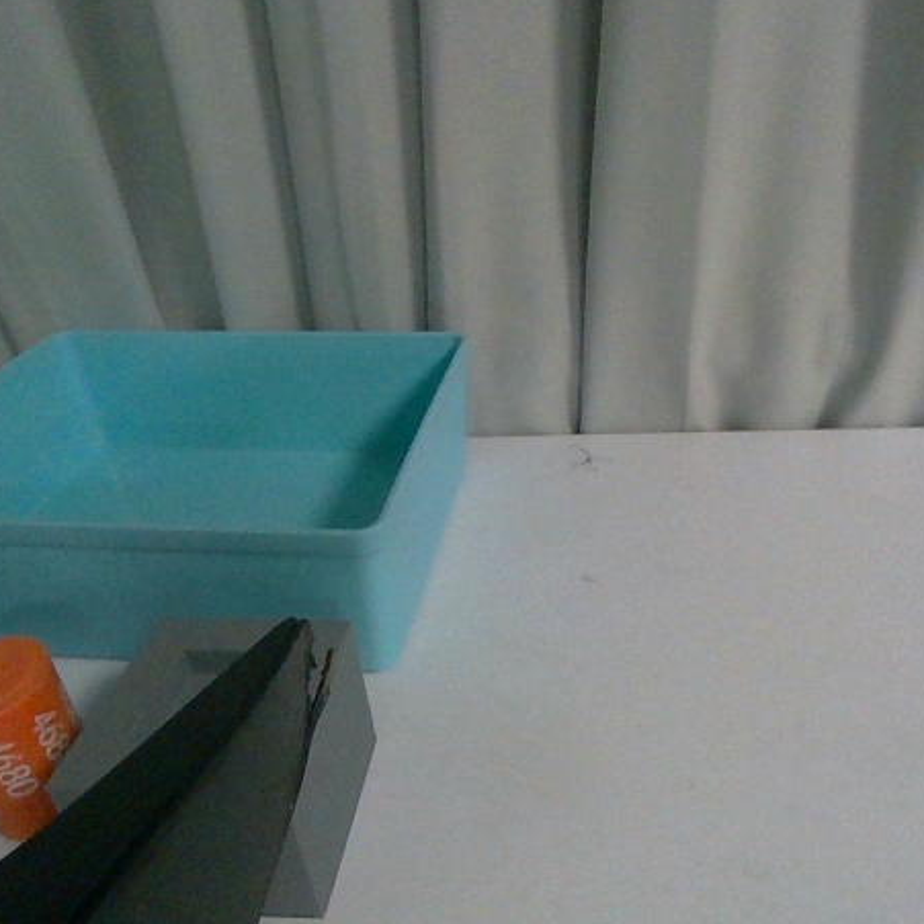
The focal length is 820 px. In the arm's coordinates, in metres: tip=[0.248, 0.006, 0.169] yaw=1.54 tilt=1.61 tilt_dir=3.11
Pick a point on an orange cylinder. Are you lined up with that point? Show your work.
Orange cylinder: at (3, 732)
Where the gripper would land if lowered straight down: below the picture
Gap right in the picture: about -0.236 m
Gap up in the picture: about 0.161 m
Picture right, in the arm's axes = (cos(yaw), sin(yaw)) = (cos(1.54), sin(1.54)) = (0.031, 1.000)
Picture up, in the arm's axes = (-sin(yaw), cos(yaw)) = (-1.000, 0.031)
Move = gap right * picture right + gap up * picture up = -0.236 * (0.031, 1.000) + 0.161 * (-1.000, 0.031) = (-0.168, -0.231) m
Goal = tip + move = (0.248, 0.006) + (-0.168, -0.231) = (0.080, -0.225) m
Length of the move = sqrt((-0.168)^2 + (-0.231)^2) = 0.286 m
Lined up (within 0.02 m)? 0.286 >= 0.02, so no
